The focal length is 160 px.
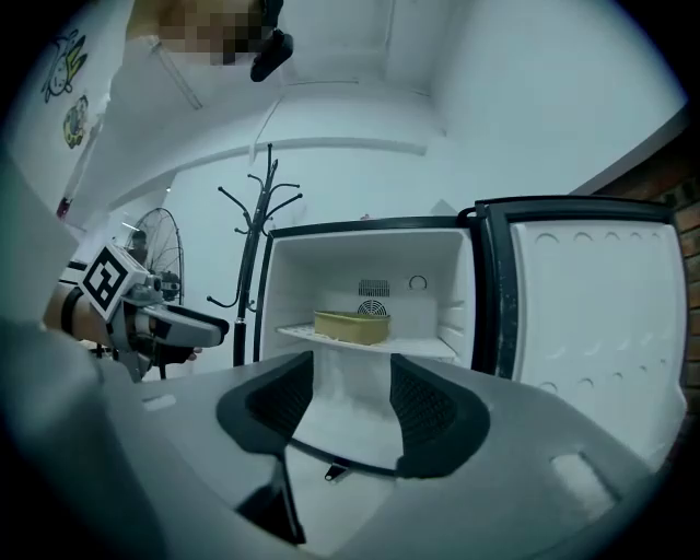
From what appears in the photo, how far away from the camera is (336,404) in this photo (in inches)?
14.82

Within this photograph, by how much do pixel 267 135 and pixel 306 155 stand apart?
0.389 meters

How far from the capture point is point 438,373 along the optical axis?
0.206 ft

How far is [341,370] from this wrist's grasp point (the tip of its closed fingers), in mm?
404

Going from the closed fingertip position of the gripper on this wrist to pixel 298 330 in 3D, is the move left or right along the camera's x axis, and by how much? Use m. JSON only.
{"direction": "left", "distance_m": 0.113}

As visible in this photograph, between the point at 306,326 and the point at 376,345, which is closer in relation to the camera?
the point at 376,345

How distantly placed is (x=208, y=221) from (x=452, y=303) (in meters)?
1.286

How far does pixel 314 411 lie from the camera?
337 mm

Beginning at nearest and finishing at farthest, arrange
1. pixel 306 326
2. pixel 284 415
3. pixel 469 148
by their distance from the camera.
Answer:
1. pixel 284 415
2. pixel 306 326
3. pixel 469 148

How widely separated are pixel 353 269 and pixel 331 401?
14.98 inches

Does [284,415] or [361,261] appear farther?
[361,261]

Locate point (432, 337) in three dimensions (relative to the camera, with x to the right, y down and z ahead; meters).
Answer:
(0.199, 0.154, 0.371)

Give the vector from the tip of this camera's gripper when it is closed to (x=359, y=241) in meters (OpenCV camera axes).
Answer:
(0.020, -0.116, 0.192)

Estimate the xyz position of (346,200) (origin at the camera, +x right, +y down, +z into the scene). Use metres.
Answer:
(-0.032, -0.400, 0.838)

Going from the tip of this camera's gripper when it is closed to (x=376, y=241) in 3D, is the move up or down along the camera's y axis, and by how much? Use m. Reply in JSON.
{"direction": "up", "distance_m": 0.115}

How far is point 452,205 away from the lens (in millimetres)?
766

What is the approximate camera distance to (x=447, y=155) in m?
0.840

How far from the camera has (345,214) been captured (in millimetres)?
822

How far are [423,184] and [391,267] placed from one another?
0.704 m

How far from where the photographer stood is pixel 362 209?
823 mm

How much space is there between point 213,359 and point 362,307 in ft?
3.001

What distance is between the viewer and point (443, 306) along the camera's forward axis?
1.087 ft

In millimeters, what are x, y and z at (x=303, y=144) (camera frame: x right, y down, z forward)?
(-325, -874, 912)

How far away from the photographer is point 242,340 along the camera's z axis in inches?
21.65

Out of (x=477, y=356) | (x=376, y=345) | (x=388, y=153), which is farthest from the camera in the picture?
(x=388, y=153)

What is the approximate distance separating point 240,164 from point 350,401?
1472mm

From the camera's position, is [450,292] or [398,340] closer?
[450,292]
